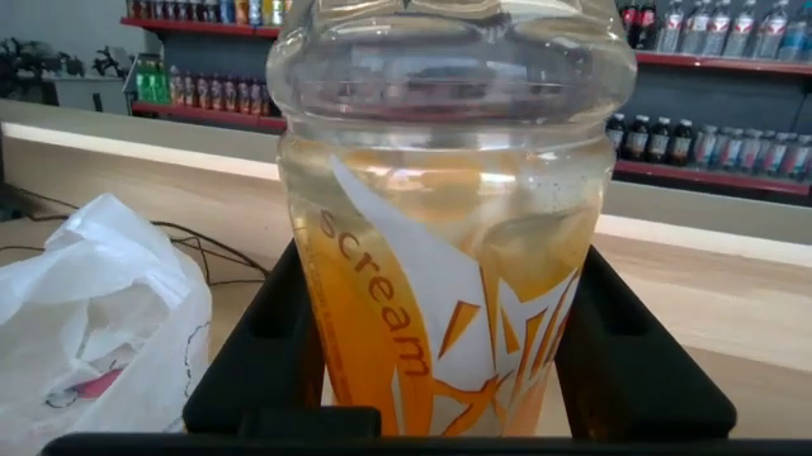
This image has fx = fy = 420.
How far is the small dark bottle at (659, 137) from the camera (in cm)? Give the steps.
Physical span ≈ 18.2 cm
Endpoints: (654, 163), (664, 118)
Span in the image = √((664 - 654)² + (163 - 118)²) = 46 px
Depth = focal length · physical span / span in the image = 420 · 18.2 / 46 = 166.2 cm
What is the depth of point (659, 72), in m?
1.747
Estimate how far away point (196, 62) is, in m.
2.228
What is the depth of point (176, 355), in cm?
33.0
